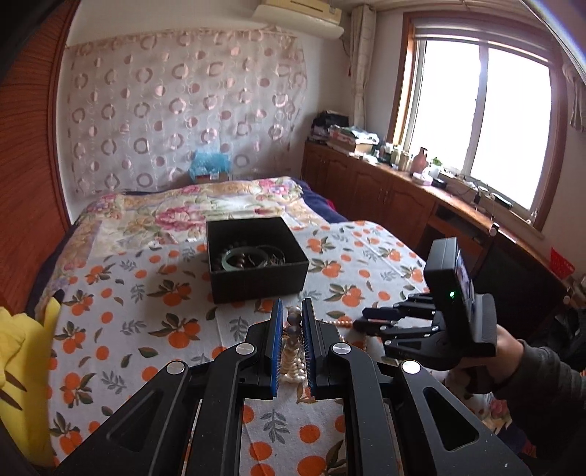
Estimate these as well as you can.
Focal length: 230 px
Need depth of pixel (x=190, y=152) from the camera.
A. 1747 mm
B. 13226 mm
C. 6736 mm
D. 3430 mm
A. 1747 mm
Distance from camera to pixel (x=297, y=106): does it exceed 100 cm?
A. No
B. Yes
B. Yes
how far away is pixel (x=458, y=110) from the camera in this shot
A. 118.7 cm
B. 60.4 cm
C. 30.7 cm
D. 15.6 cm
A. 118.7 cm
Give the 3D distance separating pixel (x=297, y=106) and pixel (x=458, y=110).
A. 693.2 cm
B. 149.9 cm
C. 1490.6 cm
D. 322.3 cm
B. 149.9 cm
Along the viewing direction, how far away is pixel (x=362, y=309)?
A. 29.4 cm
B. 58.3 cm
A. 29.4 cm
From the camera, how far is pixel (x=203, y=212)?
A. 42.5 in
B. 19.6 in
A. 42.5 in
